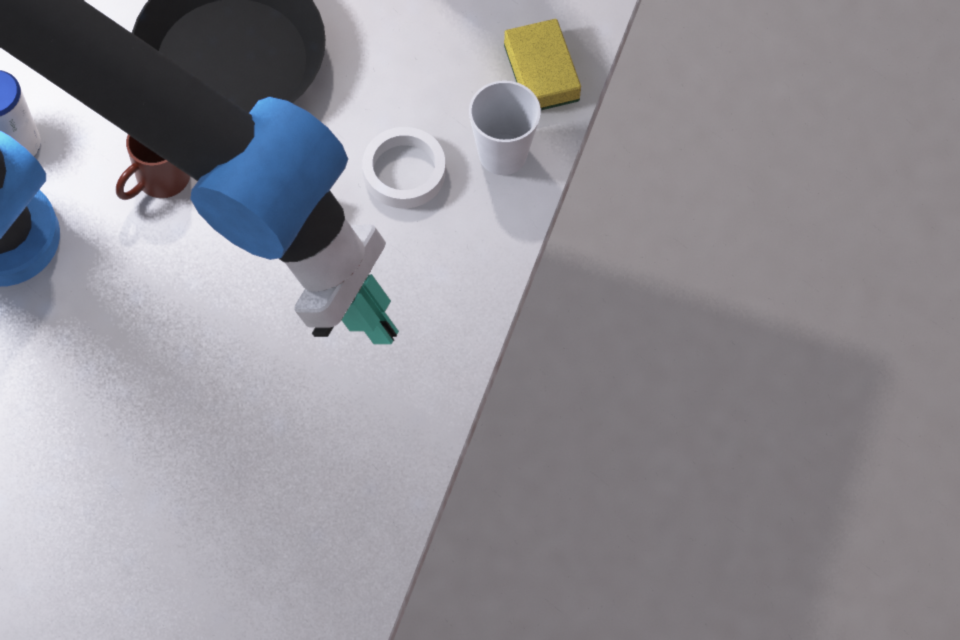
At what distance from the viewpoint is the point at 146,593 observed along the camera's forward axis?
6.725 feet

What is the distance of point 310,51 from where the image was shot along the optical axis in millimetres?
2333

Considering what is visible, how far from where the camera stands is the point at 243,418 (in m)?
2.139

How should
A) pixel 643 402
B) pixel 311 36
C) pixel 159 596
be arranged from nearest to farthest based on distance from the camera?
pixel 159 596 → pixel 311 36 → pixel 643 402

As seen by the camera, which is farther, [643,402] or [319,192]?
[643,402]

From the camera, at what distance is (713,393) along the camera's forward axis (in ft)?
10.043

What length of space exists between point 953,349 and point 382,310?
5.154 ft

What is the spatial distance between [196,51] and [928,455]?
1386 mm

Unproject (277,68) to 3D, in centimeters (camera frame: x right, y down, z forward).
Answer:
(-25.2, -31.3, 233.5)

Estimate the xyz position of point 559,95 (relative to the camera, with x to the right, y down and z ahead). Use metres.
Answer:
(0.097, -0.275, 2.296)

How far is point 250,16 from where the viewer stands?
236.7 cm

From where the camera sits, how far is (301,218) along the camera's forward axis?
1.671 metres

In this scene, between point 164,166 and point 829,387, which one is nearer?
point 164,166

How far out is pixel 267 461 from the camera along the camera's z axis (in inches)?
83.34

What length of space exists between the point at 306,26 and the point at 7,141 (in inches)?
17.00

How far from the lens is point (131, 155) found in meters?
2.193

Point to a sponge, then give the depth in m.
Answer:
(543, 63), 2.308 m

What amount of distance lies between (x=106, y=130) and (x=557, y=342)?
102.6 centimetres
